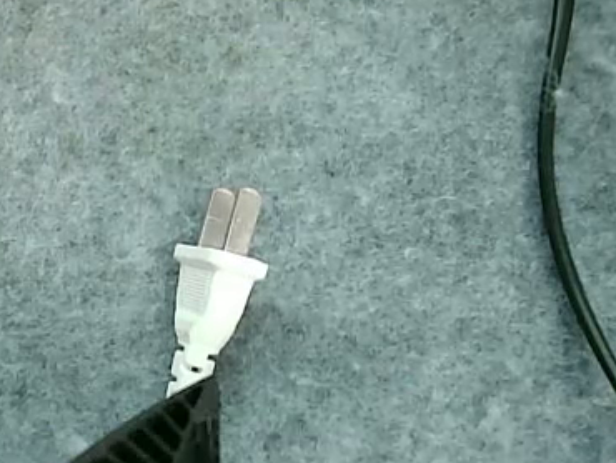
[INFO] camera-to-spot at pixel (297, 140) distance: 19.0 cm
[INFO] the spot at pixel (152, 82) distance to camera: 19.6 cm
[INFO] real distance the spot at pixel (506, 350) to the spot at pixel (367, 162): 5.5 cm
